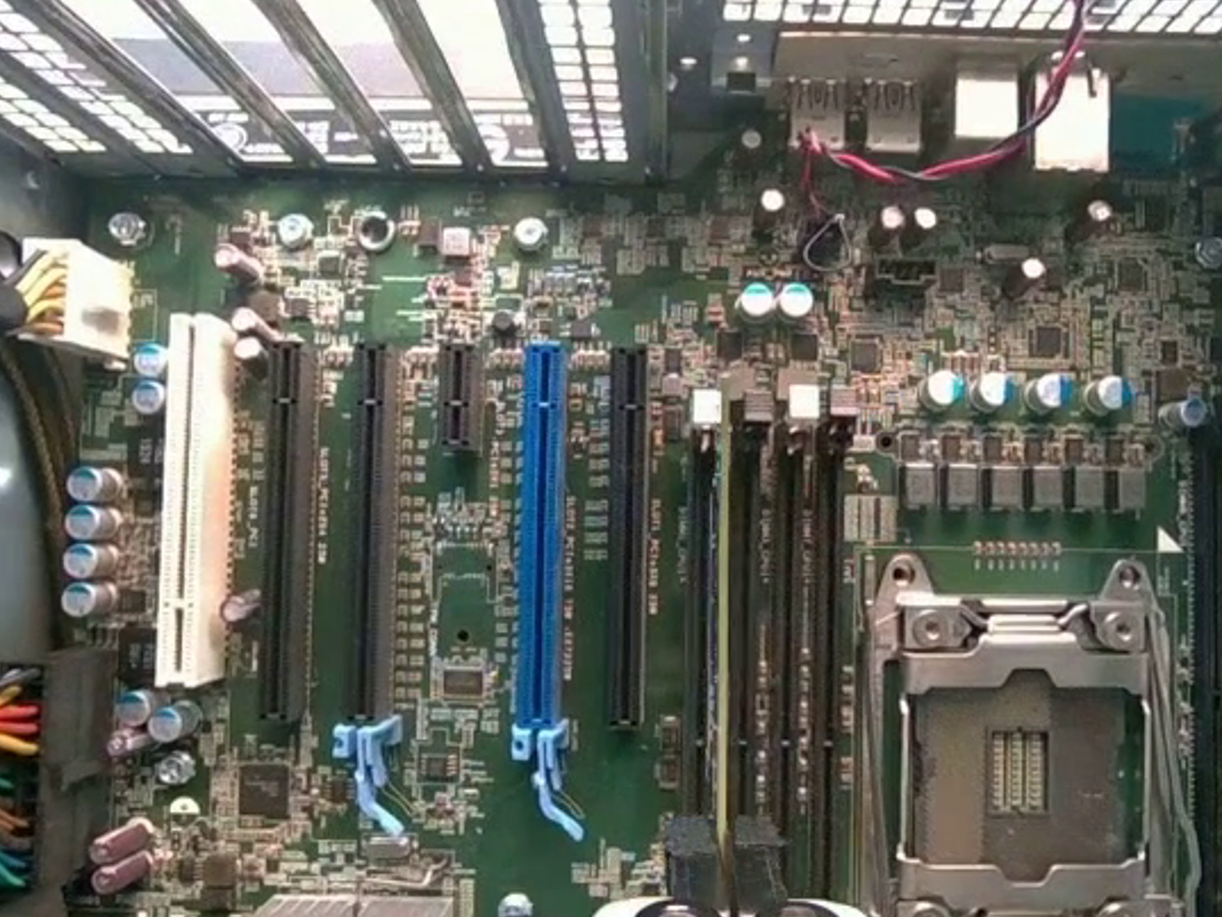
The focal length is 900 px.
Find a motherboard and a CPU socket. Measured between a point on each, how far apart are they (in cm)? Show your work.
Motherboard: at (479, 283), depth ≈ 22.2 cm
CPU socket: at (1020, 738), depth ≈ 21.6 cm
Offset in the image plane ≈ 17.3 cm
Depth offset = 22.2 - 21.6 = 0.6 cm
Total distance = √(offset in the image plane² + depth offset²) = √(17.3² + 0.6²) = 17.3 cm
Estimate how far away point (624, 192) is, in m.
0.22
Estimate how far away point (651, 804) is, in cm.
21.7
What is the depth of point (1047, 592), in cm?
22.0
